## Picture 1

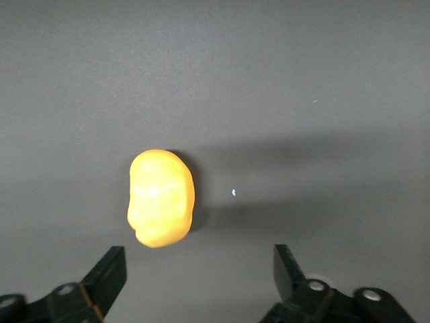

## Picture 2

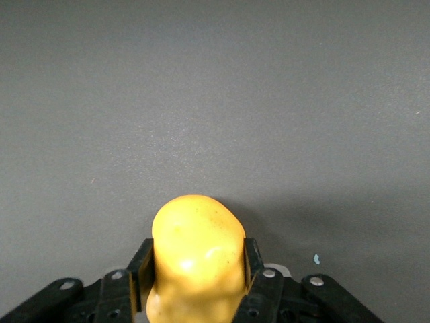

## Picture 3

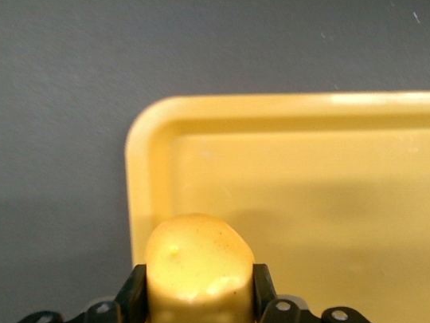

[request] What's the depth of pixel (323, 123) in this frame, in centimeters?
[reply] 21.9 centimeters
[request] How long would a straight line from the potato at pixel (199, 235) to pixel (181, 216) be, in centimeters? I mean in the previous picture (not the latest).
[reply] 1.6 centimeters
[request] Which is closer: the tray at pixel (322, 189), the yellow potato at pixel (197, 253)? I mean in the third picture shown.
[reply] the yellow potato
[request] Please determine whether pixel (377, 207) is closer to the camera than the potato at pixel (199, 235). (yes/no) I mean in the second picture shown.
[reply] no
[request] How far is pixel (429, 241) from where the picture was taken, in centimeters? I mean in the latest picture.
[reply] 23.7 centimeters
